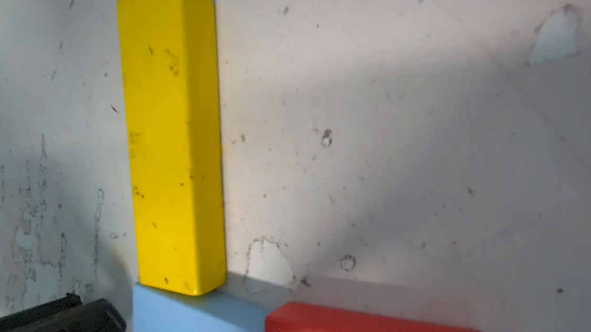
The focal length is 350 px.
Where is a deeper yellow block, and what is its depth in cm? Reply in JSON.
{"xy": [168, 15], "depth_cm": 10.5}
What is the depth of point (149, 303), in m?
0.125
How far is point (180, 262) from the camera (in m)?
0.118
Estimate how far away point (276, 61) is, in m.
0.107
